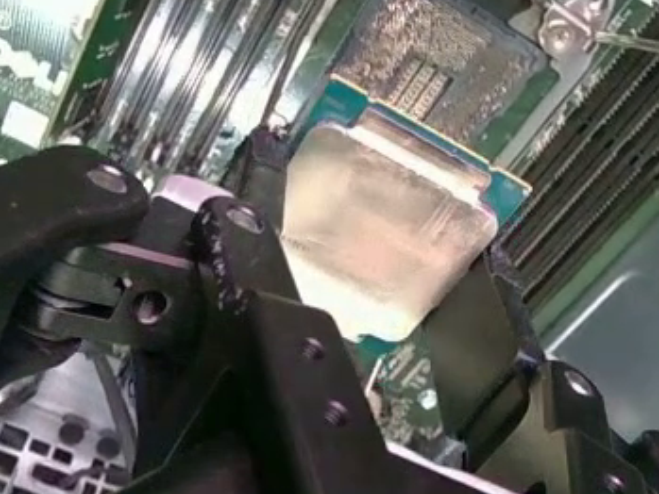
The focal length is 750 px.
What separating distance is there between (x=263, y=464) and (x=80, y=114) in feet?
0.506

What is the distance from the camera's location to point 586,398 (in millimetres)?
116

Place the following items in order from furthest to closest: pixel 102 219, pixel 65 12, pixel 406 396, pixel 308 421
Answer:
pixel 406 396 > pixel 65 12 > pixel 102 219 > pixel 308 421

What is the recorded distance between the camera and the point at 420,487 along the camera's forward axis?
0.085 metres

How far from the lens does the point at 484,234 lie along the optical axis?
0.146m

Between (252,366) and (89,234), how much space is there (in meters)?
0.029

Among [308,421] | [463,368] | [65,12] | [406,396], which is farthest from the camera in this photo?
[406,396]

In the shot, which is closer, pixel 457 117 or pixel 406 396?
pixel 457 117

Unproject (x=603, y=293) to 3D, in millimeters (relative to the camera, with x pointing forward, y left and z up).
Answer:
(252, -92, -16)

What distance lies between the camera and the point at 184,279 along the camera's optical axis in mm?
104

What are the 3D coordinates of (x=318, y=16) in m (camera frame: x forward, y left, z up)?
(0.207, 0.003, 0.063)

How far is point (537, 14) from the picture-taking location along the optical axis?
0.205m

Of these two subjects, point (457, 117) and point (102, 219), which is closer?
point (102, 219)

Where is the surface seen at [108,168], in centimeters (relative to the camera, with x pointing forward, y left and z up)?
(10.6, 3.1, 1.1)

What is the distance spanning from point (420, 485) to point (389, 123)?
0.072 meters

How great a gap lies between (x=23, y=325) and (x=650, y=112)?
0.618 feet

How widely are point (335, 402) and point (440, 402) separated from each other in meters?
0.064

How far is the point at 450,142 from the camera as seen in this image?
14.0 centimetres

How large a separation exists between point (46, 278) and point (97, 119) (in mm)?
133

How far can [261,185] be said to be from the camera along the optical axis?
130 millimetres

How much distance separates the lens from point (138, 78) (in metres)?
0.215

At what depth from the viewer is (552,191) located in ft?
0.769

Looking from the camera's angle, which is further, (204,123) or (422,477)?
(204,123)
